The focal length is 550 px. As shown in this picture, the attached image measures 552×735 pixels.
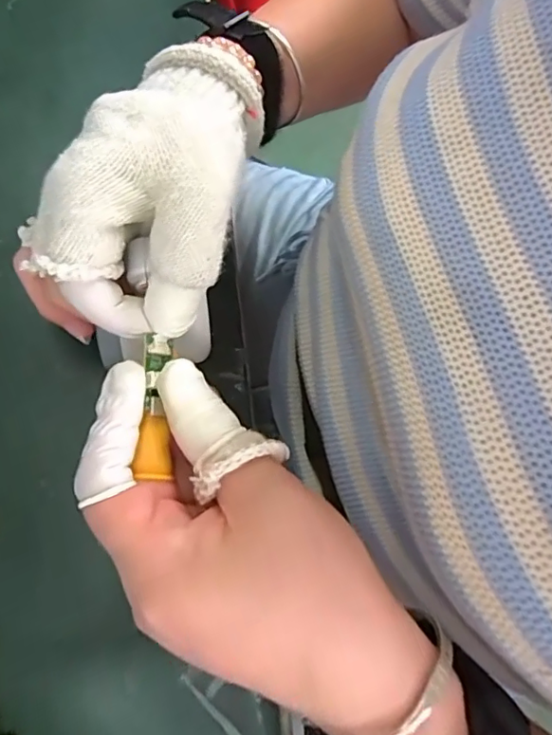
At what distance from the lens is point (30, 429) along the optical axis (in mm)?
308

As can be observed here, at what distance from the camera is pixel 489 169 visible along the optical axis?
19.5 cm

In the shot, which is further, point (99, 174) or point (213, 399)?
point (213, 399)

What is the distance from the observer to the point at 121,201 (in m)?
0.202

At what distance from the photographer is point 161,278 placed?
0.673 ft

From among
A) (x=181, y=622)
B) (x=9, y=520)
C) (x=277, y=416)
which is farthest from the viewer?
(x=277, y=416)

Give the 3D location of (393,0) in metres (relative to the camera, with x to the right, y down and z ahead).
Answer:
(0.071, -0.226, 0.303)

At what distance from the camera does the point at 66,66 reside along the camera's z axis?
35.4 centimetres

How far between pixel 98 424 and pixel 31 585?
0.129m

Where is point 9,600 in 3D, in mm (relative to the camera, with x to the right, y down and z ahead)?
(-132, 105, 281)

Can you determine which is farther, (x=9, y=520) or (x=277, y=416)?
(x=277, y=416)

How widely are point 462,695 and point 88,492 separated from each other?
133 mm

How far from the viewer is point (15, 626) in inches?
11.03

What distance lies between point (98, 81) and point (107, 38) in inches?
1.40

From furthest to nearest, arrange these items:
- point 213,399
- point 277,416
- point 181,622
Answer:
point 277,416, point 213,399, point 181,622

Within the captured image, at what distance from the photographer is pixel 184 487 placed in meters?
0.237

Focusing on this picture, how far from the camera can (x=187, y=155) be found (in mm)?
200

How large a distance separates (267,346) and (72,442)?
0.508ft

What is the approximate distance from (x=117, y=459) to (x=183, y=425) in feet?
0.092

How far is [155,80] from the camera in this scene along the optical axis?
21.3 centimetres

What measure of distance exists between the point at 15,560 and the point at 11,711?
0.058 meters

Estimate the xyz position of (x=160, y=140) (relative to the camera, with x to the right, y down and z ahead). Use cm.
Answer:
(-4.7, -9.1, 19.8)

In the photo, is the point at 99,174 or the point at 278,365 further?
the point at 278,365
